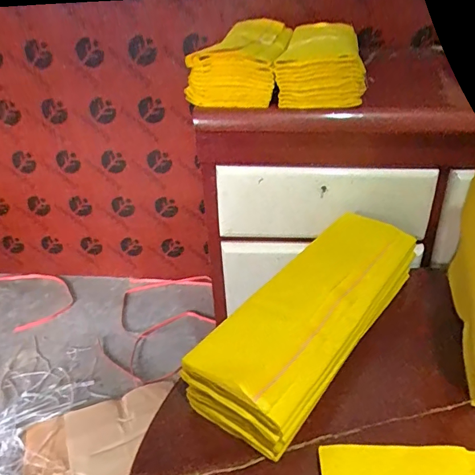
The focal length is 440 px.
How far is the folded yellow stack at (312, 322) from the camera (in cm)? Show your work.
Opposite edges: (367, 217), (218, 427)
Real size ≈ 30.9 cm
Size in pixels = √((367 − 218)² + (427 − 217)²) = 257 px
Distance = focal length × real size ÷ size in pixels = 440 × 30.9 ÷ 257 = 52.9 cm
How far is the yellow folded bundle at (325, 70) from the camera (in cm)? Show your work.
Opposite edges: (273, 67), (365, 67)
Real size ≈ 13.6 cm
Size in pixels = 365 − 273 = 92 px
Distance = focal length × real size ÷ size in pixels = 440 × 13.6 ÷ 92 = 65.0 cm
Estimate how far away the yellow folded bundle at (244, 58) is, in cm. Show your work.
Opposite edges: (185, 56), (278, 56)
Real size ≈ 15.6 cm
Size in pixels = 278 − 185 = 93 px
Distance = focal length × real size ÷ size in pixels = 440 × 15.6 ÷ 93 = 73.8 cm
